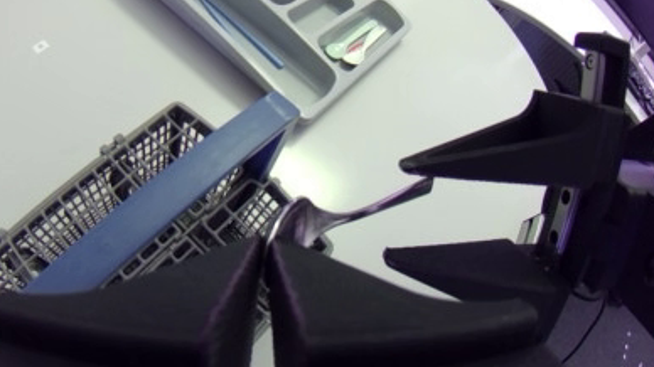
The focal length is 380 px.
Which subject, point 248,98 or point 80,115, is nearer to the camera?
point 80,115

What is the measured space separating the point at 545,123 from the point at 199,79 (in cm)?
35.8

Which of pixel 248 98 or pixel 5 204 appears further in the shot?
pixel 248 98

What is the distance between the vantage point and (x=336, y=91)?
1.385 ft

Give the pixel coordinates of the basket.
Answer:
[83,212]

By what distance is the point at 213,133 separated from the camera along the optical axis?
14.4cm

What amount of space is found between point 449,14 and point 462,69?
0.501 feet

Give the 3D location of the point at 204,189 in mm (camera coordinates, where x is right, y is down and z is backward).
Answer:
(-44, 3, -132)

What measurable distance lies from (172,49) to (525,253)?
0.408m

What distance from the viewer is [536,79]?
711 mm

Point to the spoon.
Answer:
(302, 219)

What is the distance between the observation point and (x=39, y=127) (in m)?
0.302

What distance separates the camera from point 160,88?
1.228ft

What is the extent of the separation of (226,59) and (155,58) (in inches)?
3.33

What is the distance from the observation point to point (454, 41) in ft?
2.071

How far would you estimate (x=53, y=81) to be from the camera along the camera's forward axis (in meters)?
0.324

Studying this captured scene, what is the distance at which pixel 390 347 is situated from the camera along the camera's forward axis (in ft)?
0.129

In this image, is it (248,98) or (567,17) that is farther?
(567,17)

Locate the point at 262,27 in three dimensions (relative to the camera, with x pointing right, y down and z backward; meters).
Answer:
(-0.078, -0.195, -0.444)
